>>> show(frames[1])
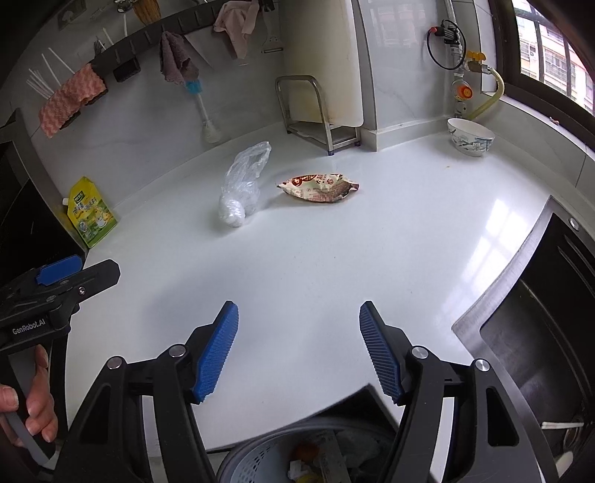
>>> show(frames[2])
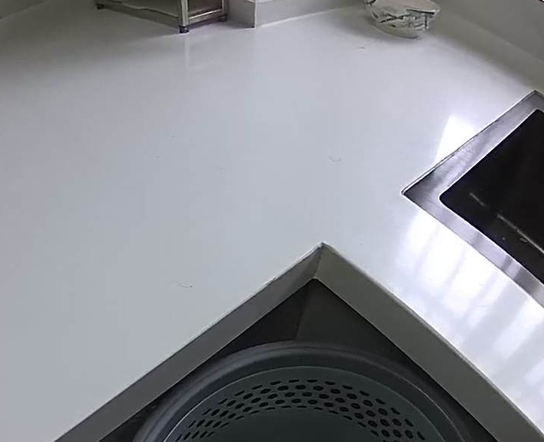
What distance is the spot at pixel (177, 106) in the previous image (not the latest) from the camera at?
40.7 centimetres
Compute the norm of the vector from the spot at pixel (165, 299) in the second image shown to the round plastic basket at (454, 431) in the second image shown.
22.4 centimetres
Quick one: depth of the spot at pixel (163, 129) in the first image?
42.6 centimetres
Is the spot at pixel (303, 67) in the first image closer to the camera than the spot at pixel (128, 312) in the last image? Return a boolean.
False
